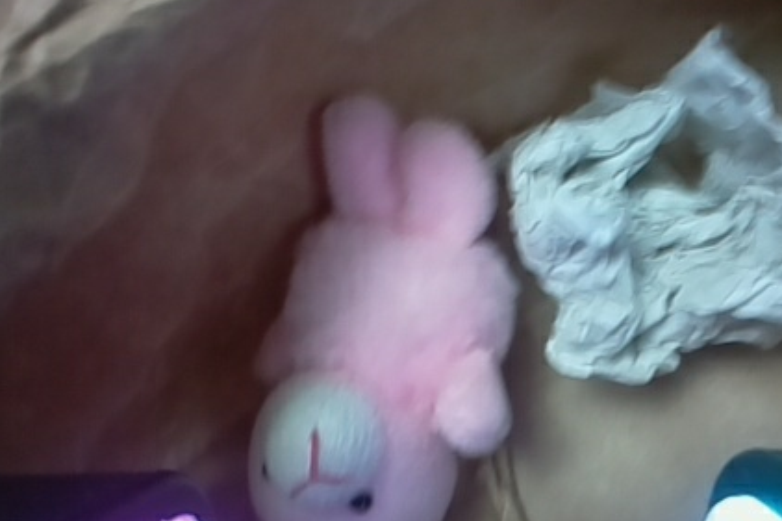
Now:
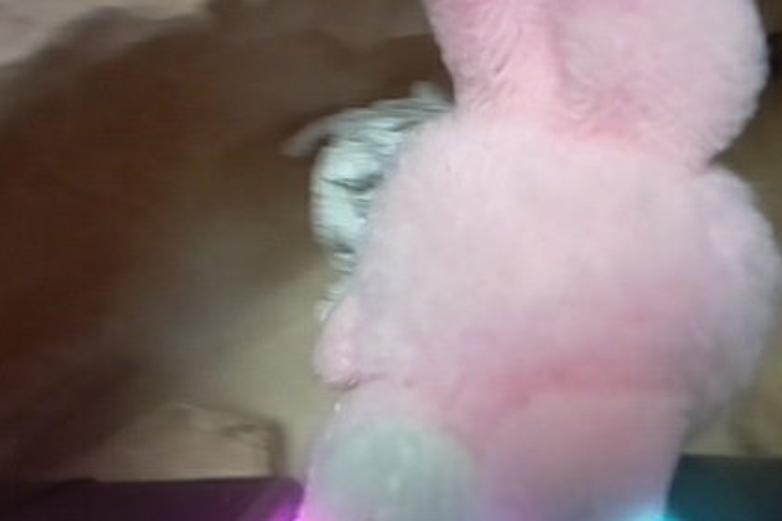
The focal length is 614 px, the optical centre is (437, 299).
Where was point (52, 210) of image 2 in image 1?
[237, 215]
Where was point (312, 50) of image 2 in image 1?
[514, 0]
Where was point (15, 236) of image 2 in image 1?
[199, 246]
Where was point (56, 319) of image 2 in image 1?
[245, 343]
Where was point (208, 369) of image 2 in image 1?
hidden
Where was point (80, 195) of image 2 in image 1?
[266, 197]
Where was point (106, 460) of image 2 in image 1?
hidden
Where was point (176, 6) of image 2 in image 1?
out of view
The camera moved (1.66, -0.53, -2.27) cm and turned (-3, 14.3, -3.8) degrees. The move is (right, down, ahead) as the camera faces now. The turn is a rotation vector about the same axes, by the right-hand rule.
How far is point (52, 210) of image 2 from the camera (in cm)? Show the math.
Match in image 1: (237, 215)
Lens distortion: too large to triangulate
Depth: about 11.3 cm
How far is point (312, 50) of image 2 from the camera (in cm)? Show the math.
Match in image 1: (514, 0)
Lens distortion: small
Without the rotation = (514, 0) rotated by (3, -14.3, 3.8) degrees = (381, -39)
Shift in y = -39 - 50 = -89 px
Pixels from centre = -39 - 299 = -338 px
Depth = (focal length * move down - pixels from centre * move ahead) / shift = (614 * (-0.53) - (-338) * (-2.27)) / (-89) = (-325.42 - 767.26) / (-89) = -1092.68 / (-89) = 12.3 cm
